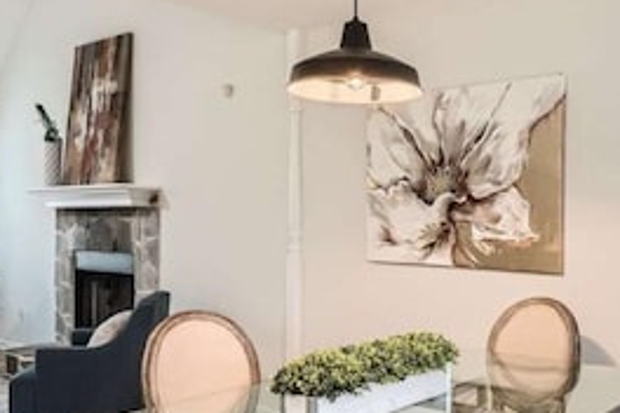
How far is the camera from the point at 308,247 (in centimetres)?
426

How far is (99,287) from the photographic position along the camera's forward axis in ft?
20.7

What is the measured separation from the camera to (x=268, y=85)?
15.5 ft

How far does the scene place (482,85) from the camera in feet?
11.1

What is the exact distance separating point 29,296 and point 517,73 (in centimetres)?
548

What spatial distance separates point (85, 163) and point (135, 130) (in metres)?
0.70

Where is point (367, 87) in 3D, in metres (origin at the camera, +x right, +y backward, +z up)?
(0.19, -2.28, 0.38)

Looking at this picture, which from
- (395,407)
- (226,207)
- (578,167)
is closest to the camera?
(395,407)

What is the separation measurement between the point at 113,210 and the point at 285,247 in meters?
2.15

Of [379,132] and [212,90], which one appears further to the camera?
[212,90]

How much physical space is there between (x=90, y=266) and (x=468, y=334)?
3838 mm

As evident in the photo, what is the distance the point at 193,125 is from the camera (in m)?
5.36

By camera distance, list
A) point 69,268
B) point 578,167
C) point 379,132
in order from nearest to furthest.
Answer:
point 578,167, point 379,132, point 69,268

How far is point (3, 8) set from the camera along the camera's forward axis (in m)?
7.01

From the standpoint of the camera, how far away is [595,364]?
2873mm

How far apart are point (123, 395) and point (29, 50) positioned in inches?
158

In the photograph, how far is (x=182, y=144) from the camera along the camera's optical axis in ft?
18.0

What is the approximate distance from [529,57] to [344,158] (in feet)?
4.15

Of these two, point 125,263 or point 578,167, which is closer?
point 578,167

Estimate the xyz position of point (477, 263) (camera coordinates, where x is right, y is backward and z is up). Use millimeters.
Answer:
(828, -3385, -284)

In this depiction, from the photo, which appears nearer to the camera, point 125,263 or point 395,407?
point 395,407

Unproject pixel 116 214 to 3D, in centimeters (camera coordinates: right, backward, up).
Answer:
(-147, -605, -7)

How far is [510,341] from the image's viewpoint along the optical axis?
3001mm
